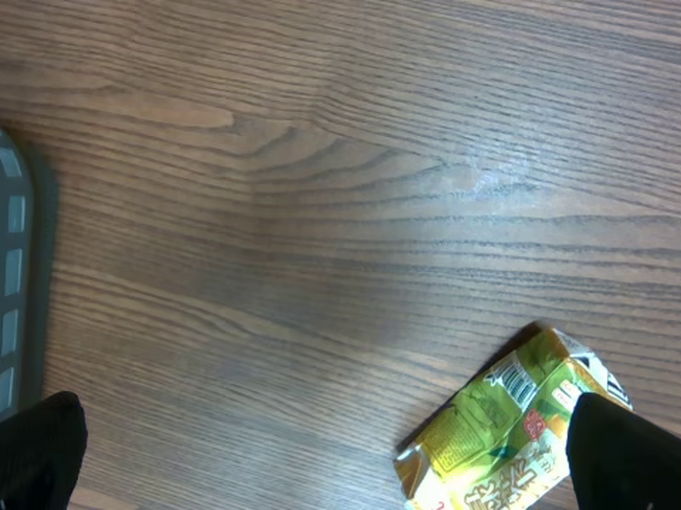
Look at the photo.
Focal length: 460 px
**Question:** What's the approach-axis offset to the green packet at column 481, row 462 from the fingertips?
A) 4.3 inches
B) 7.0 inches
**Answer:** A) 4.3 inches

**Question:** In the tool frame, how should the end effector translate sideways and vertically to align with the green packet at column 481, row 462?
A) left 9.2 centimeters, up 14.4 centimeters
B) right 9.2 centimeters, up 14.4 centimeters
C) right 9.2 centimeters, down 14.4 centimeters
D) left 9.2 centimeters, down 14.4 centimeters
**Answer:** C) right 9.2 centimeters, down 14.4 centimeters

